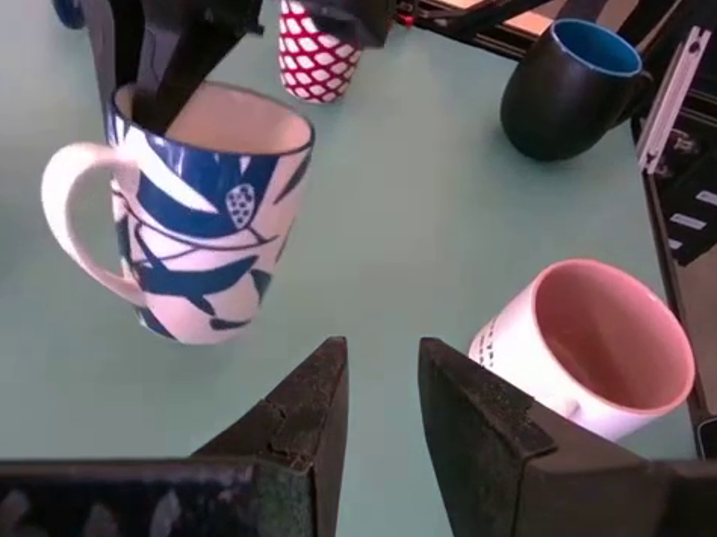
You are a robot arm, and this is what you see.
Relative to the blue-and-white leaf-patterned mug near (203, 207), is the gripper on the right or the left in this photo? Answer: Right.
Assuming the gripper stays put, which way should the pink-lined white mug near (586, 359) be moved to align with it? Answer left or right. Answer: Left.
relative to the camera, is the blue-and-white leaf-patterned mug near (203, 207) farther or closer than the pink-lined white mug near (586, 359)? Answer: Closer.
